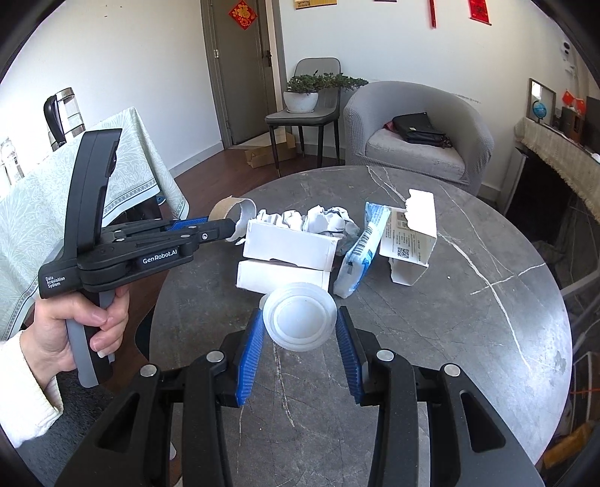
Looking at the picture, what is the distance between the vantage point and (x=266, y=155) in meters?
1.684

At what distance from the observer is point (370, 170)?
0.368 meters

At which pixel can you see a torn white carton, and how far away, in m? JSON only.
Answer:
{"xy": [413, 240], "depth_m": 0.189}

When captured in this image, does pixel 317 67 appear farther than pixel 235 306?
Yes

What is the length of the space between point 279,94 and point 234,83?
0.745m

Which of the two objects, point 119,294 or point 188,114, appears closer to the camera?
point 119,294

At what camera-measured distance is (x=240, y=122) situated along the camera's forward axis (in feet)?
7.240

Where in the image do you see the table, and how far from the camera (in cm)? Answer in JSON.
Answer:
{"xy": [450, 337], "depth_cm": 14.9}

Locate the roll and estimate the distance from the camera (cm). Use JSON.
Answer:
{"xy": [229, 208], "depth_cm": 21.4}

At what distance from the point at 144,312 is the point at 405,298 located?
99.3 centimetres

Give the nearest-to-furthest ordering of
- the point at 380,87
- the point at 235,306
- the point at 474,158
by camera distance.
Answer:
the point at 235,306 → the point at 474,158 → the point at 380,87

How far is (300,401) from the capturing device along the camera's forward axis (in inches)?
5.17

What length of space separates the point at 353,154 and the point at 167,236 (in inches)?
40.79

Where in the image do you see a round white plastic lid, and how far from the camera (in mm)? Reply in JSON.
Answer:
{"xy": [300, 317], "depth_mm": 115}

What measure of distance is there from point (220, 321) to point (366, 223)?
14.5 centimetres

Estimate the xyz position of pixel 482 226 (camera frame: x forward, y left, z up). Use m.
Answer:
(0.245, -0.254, 0.037)

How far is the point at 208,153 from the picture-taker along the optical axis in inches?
81.97

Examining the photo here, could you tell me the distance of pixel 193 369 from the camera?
0.068 m

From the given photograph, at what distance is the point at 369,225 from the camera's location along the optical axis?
16.2 centimetres

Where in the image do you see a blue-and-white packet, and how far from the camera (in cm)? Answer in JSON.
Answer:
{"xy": [360, 255], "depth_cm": 15.1}

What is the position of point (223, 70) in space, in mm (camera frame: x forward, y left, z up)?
(1706, 776, 1857)

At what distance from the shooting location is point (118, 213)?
1.707 ft
